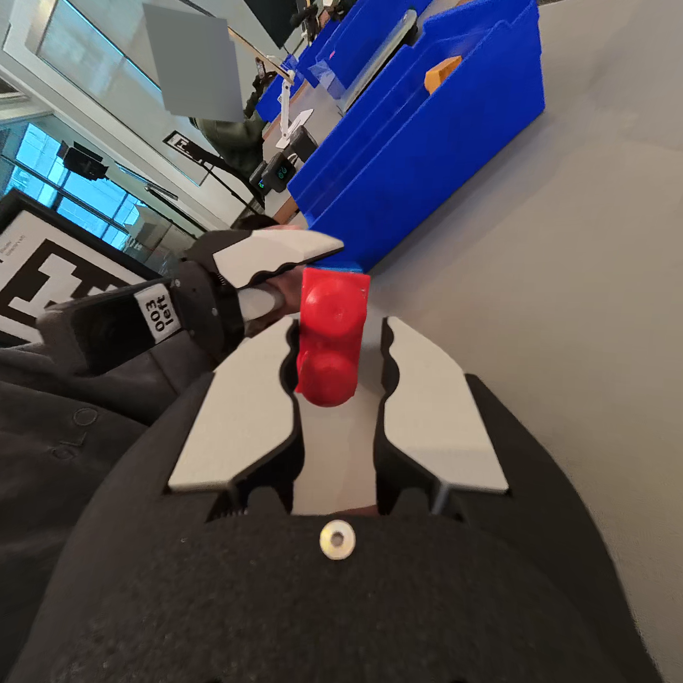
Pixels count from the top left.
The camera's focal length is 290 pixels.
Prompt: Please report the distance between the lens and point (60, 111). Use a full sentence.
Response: Along the camera's viewing axis, point (60, 111) is 3417 mm out.

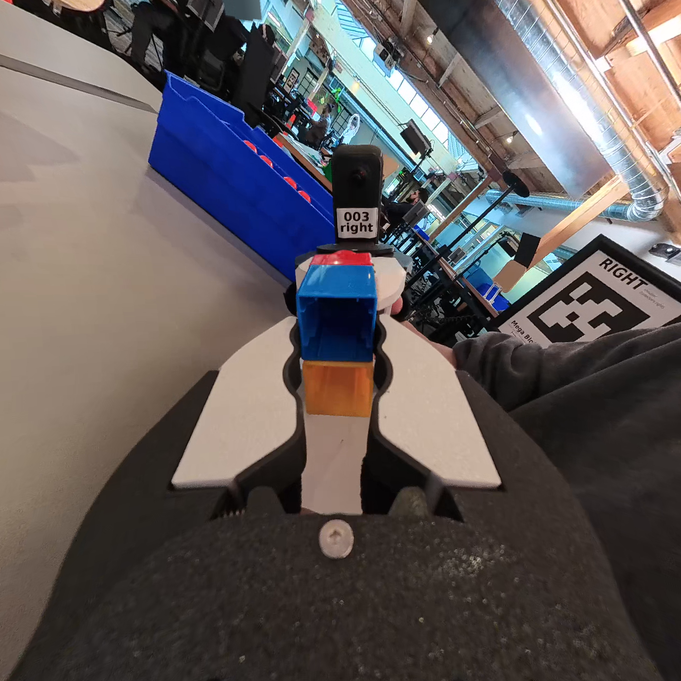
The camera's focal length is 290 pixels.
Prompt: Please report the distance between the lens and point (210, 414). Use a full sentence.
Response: Along the camera's viewing axis, point (210, 414) is 77 mm out.

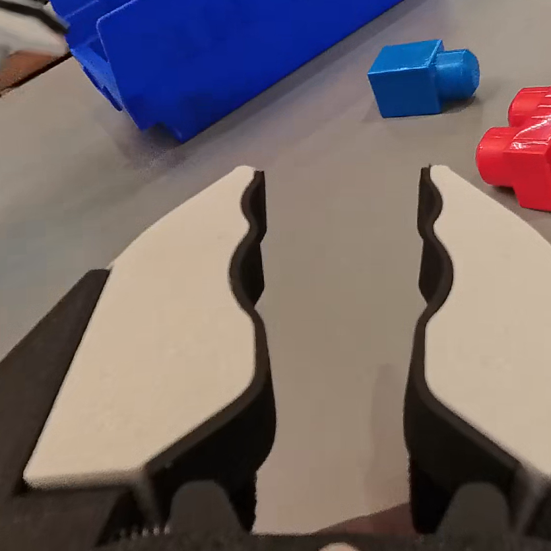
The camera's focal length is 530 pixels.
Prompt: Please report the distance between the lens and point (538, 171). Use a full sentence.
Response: Along the camera's viewing axis, point (538, 171) is 197 mm out.

